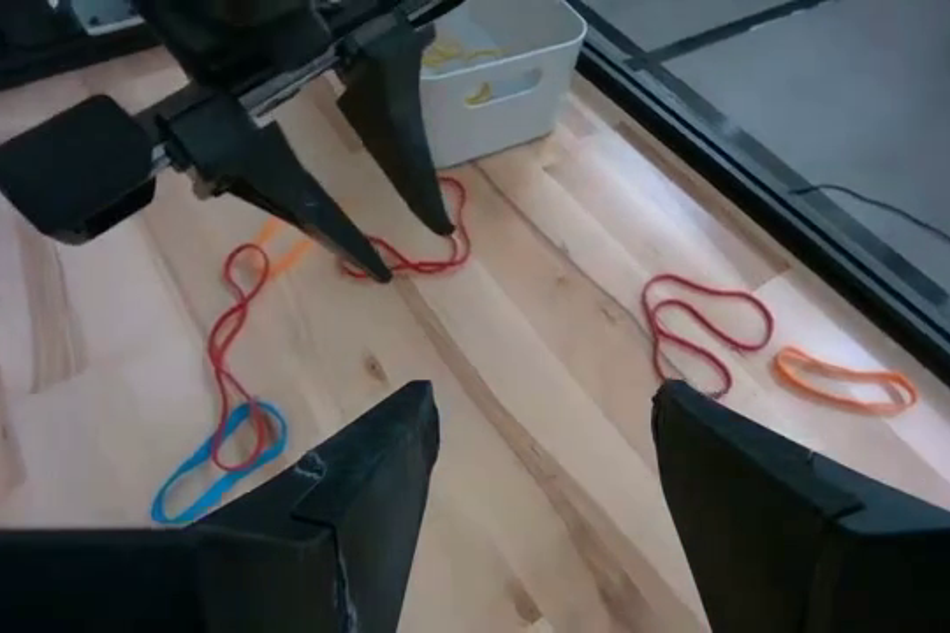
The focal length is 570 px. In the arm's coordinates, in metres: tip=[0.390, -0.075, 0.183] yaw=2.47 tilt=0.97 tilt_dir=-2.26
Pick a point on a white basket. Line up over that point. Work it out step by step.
White basket: at (532, 29)
Where the gripper would land: (513, 586)
Gap right in the picture ≈ 0.017 m
Gap up in the picture ≈ 0.381 m
Picture right, in the arm's axes = (cos(yaw), sin(yaw)) = (cos(2.47), sin(2.47)) = (-0.783, 0.622)
Picture up, in the arm's axes = (-sin(yaw), cos(yaw)) = (-0.622, -0.783)
Move = gap right × picture right + gap up × picture up = 0.017 × (-0.783, 0.622) + 0.381 × (-0.622, -0.783) = (-0.250, -0.288) m
Target = tip + move = (0.390, -0.075) + (-0.250, -0.288) = (0.140, -0.363) m
Length of the move = √((-0.250)² + (-0.288)²) = 0.381 m
Lined up already (within 0.02 m)? 0.381 ≥ 0.02, so no
